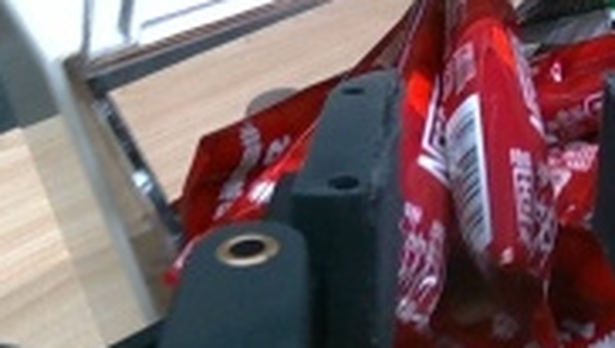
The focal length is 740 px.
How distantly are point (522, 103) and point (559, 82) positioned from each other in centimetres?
3.2

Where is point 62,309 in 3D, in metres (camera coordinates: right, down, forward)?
(-0.114, 0.063, 0.381)

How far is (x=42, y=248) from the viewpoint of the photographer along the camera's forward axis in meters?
0.40

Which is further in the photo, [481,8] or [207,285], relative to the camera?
[481,8]

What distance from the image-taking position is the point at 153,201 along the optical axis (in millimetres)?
117

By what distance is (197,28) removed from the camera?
0.353 ft

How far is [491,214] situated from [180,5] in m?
0.05

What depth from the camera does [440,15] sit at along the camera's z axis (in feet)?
0.51

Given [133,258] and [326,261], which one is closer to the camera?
[326,261]

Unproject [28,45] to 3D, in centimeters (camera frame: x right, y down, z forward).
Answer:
(-4.0, -1.9, 11.3)

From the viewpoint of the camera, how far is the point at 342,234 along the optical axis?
0.245ft

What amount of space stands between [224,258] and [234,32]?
51 millimetres

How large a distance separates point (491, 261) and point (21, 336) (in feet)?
1.07

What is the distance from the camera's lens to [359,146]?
0.08 metres

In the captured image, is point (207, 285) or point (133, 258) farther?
point (133, 258)

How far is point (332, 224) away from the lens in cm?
7.5

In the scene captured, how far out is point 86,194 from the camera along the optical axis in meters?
0.13

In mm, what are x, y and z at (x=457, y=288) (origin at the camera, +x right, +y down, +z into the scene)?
(20, 15, 99)

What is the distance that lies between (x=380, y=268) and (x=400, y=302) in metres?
0.01

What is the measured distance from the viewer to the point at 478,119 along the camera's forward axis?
10.8cm
